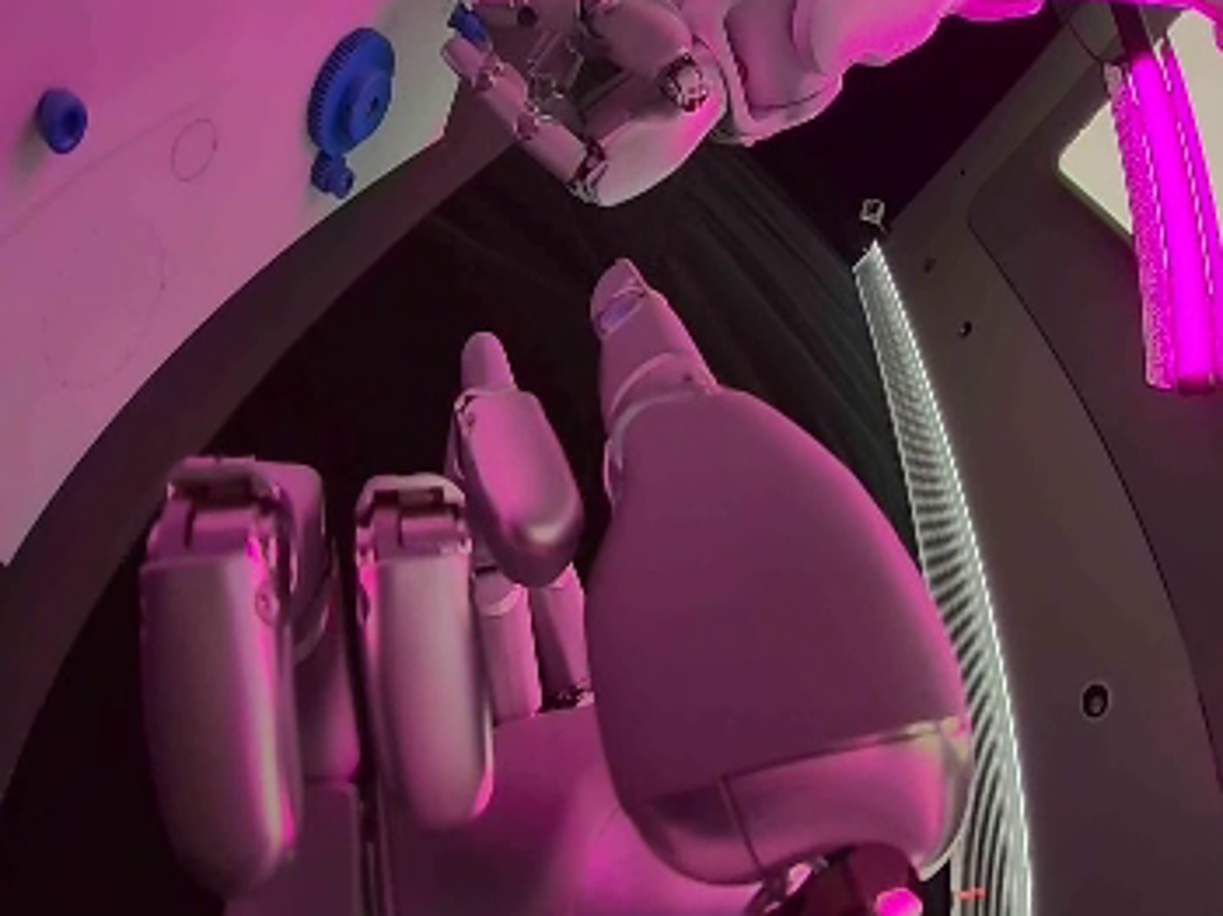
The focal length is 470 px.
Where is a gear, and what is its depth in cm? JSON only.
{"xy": [351, 92], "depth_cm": 20.1}
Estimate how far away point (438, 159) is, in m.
0.40
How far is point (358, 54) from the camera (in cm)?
19.3
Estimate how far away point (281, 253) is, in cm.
24.5
